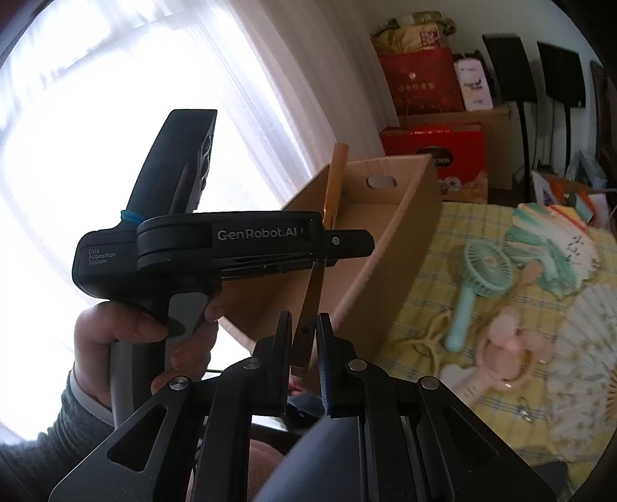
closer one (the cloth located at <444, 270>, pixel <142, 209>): pixel <142, 209>
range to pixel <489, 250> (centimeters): 24
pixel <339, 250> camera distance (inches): 5
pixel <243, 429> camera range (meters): 0.05
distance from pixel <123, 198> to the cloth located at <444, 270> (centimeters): 55
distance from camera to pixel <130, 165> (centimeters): 32
